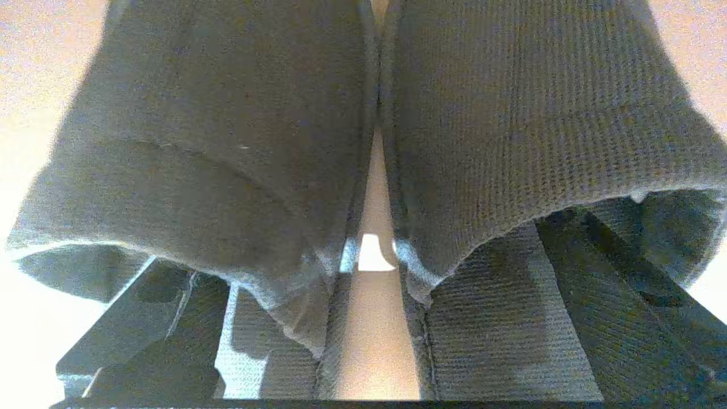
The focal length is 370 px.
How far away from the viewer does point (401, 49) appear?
0.410 feet

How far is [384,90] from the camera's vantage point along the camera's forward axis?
0.131 meters

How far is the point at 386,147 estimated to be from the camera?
13.5cm

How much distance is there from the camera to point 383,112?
0.435ft

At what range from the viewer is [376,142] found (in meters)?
0.136
